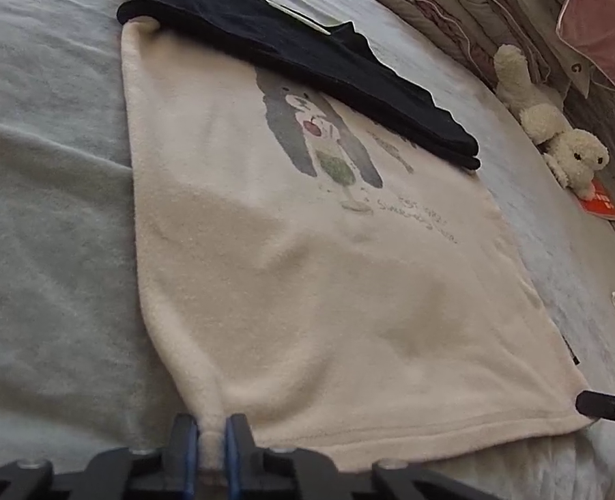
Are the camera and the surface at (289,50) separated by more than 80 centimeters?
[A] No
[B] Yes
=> A
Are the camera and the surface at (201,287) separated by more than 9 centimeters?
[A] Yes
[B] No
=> A
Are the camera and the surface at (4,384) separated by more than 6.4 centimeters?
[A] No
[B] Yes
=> B
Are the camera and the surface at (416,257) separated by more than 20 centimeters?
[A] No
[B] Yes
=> B
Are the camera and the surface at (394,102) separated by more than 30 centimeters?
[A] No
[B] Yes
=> B
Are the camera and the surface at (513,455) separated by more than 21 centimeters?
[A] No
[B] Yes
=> B
